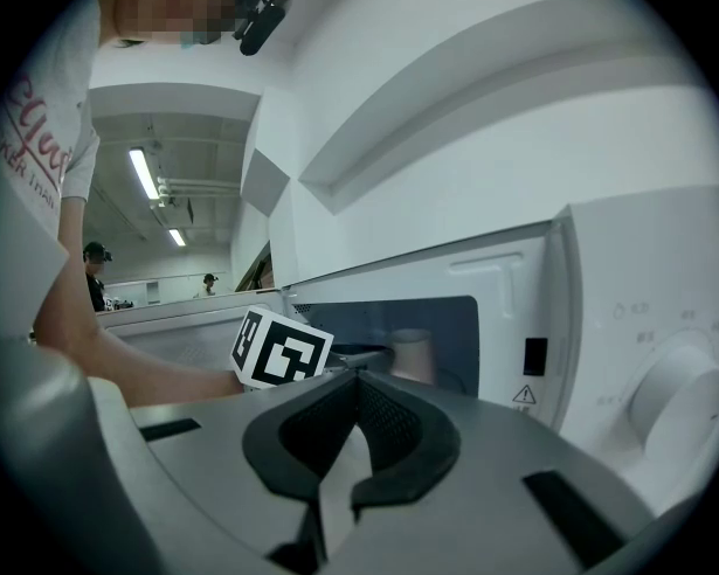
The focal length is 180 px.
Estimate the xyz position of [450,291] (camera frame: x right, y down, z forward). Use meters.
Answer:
(0.056, 0.003, 0.100)

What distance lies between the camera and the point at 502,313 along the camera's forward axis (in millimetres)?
80

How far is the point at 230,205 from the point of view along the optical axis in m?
3.15

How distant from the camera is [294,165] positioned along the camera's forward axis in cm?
64.3

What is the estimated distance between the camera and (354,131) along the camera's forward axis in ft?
1.45

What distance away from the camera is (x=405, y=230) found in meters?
0.49

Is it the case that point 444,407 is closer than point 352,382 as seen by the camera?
Yes

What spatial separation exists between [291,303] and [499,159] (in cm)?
52.8

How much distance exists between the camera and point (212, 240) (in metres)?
4.38

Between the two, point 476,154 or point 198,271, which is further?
point 198,271

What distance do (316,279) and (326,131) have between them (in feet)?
1.86

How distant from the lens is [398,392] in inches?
3.17

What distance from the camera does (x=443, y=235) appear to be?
411mm

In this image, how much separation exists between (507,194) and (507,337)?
0.39 metres

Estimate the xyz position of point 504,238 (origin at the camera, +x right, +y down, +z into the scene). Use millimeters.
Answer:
(73, -24, 72)

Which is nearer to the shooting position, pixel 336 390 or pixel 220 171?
pixel 336 390

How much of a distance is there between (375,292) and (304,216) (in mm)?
634

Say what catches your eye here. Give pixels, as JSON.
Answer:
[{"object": "round dial", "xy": [679, 395]}]
